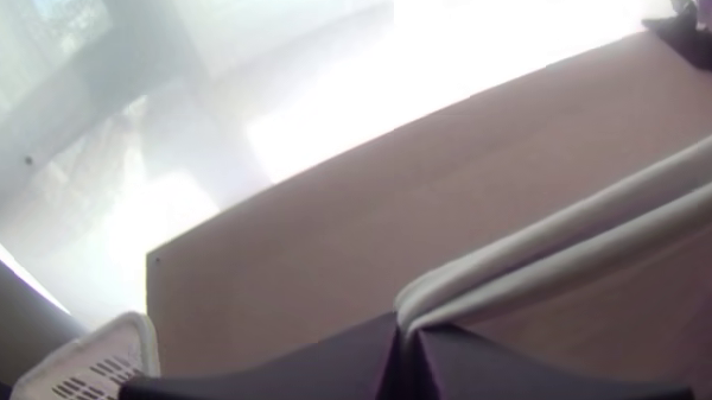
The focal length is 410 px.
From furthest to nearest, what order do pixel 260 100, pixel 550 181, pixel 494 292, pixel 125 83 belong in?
pixel 260 100
pixel 125 83
pixel 550 181
pixel 494 292

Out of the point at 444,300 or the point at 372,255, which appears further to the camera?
the point at 372,255

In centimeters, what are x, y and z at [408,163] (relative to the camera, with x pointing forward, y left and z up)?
(50.0, -6.4, 4.5)

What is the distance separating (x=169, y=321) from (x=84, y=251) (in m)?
0.359

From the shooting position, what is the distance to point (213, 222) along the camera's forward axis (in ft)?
1.767

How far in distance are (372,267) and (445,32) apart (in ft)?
1.358

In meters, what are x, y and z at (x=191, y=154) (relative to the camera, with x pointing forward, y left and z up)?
(0.619, 0.265, 0.073)

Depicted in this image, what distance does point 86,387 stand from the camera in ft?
1.634

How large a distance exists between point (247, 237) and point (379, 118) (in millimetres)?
314

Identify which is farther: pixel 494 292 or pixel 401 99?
pixel 401 99

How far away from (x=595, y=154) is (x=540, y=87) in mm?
155

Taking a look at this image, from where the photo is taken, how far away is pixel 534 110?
498 mm

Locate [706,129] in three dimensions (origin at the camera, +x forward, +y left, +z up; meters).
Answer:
(0.386, -0.455, 0.100)

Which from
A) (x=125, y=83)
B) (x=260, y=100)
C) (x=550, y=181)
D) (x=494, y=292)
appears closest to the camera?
(x=494, y=292)

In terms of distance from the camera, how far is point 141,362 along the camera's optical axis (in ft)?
1.422

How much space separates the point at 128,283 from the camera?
2.408 ft

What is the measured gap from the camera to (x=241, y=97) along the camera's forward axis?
1.931 feet

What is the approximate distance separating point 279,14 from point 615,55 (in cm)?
52.4

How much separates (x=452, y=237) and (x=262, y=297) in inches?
8.39

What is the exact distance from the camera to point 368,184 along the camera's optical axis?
49.5 centimetres

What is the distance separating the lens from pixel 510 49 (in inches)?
26.20

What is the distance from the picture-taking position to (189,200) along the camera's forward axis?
2.190ft

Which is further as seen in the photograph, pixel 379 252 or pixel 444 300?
pixel 379 252
